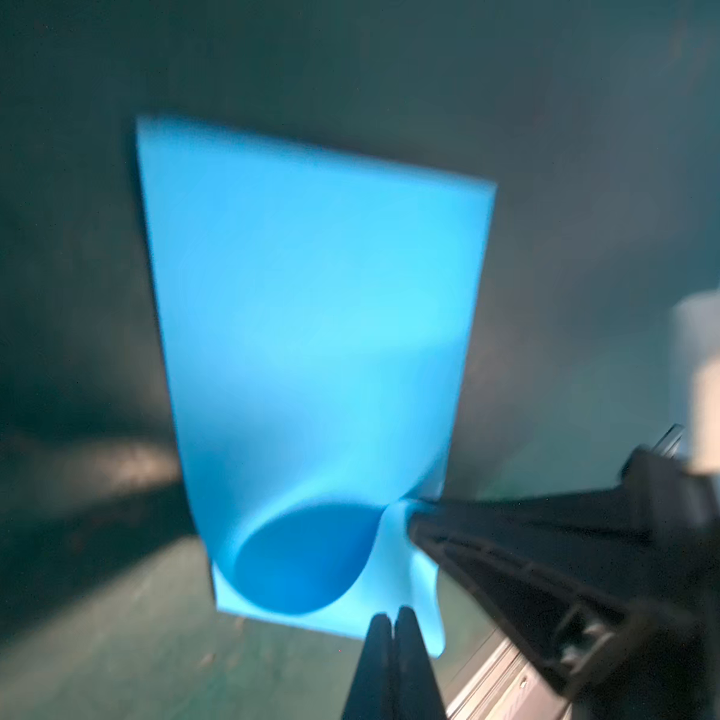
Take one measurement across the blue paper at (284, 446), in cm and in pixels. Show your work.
True span: about 11.9 cm
Opposite edges: (265, 619), (318, 148)
Span in pixels = sqrt((318 - 265)^2 + (619 - 148)^2) = 474 px
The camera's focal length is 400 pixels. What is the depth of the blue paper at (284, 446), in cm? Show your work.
Distance = focal length * true span / span in pixels = 400 * 11.9 / 474 = 10.0 cm
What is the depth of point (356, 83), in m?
0.09
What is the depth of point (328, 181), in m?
0.09
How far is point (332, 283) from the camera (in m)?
0.10
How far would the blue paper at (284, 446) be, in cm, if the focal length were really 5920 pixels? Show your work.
Distance = focal length * true span / span in pixels = 5920 * 11.9 / 474 = 148.6 cm
